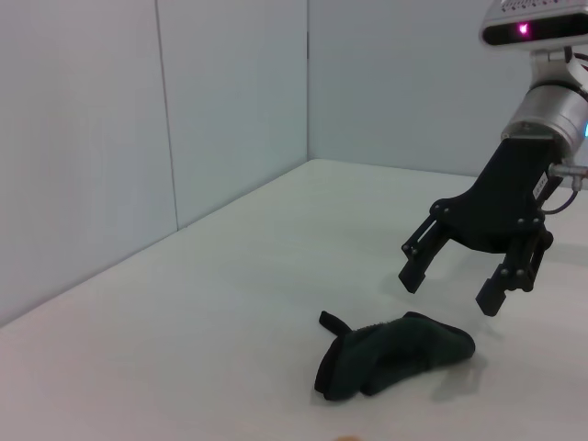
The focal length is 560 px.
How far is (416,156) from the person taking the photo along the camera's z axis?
0.97m

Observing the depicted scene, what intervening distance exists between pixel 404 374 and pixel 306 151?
656 mm

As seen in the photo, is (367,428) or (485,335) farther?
(485,335)

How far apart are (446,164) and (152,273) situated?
558 millimetres

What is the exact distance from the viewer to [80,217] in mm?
583

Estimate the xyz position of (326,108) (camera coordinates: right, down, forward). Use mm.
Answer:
(69, -203, 994)

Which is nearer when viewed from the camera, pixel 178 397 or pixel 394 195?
pixel 178 397

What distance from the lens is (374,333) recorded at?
42.8cm

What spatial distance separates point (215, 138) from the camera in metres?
0.77

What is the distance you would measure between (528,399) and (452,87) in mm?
586

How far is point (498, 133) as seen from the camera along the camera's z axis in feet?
2.92

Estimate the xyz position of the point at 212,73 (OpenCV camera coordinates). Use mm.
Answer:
(-98, -195, 734)

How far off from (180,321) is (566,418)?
1.072ft

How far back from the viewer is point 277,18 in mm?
850

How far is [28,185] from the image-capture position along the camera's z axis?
0.52 metres

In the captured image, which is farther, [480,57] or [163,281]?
[480,57]

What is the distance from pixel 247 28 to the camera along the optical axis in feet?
2.58

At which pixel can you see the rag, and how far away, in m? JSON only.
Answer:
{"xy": [398, 353], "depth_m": 0.433}
